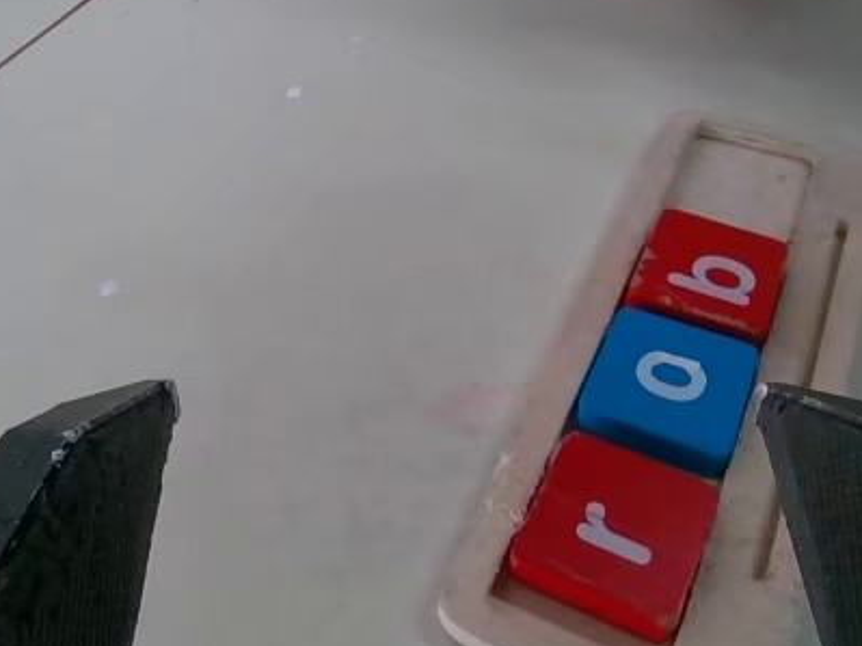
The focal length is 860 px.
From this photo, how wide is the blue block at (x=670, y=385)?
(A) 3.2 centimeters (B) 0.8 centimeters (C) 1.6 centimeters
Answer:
(A)
